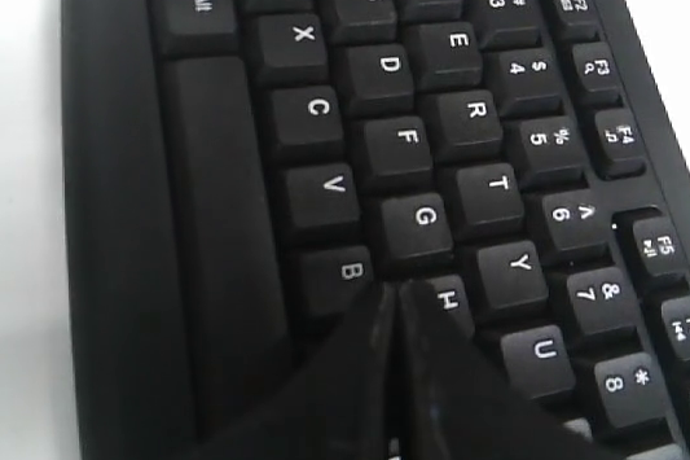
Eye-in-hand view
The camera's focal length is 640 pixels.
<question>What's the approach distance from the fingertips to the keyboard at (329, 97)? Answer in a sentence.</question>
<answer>Only counting the approach direction, the keyboard at (329, 97) is forward of the fingertip plane by 3.9 centimeters.</answer>
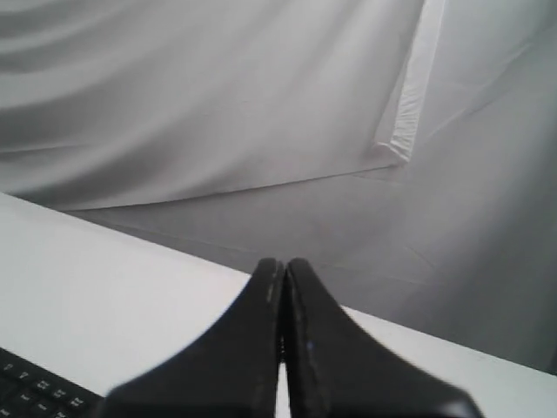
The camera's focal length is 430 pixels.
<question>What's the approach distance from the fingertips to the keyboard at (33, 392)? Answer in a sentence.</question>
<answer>Only counting the approach direction, the keyboard at (33, 392) is forward of the fingertip plane by 19.0 centimeters.</answer>
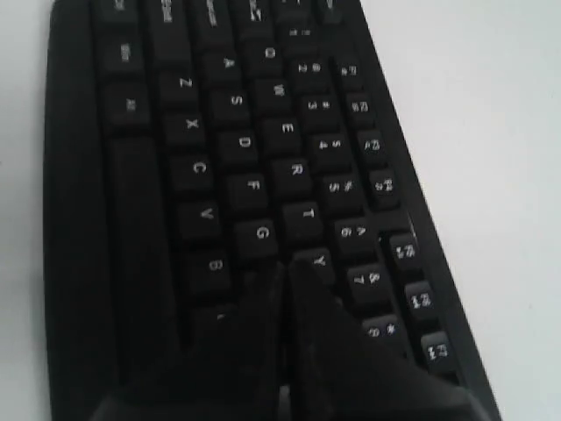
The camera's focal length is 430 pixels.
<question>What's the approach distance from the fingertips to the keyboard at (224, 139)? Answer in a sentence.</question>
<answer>Only counting the approach direction, the keyboard at (224, 139) is forward of the fingertip plane by 6.1 centimeters.</answer>
